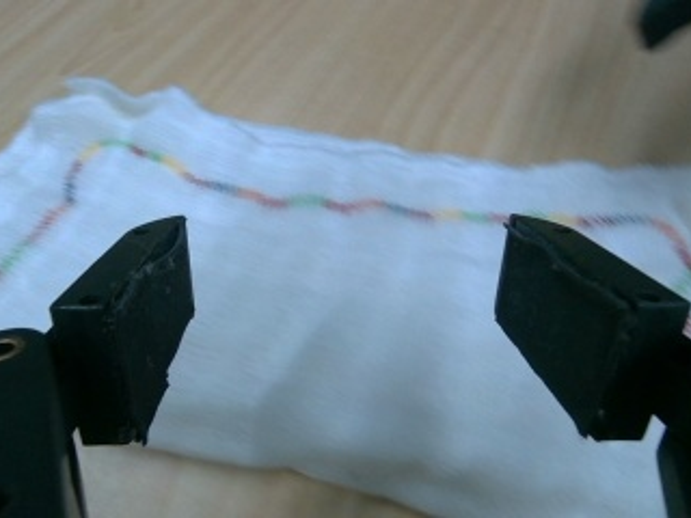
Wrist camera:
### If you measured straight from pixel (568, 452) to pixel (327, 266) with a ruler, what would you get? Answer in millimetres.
97 millimetres.

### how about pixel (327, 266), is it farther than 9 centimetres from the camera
Yep.

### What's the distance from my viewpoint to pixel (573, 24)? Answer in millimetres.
246 millimetres.

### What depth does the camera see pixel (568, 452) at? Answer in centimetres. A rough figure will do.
14 centimetres.

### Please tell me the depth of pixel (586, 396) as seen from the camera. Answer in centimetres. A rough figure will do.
7 centimetres.

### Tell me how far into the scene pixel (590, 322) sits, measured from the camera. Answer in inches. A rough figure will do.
3 inches.

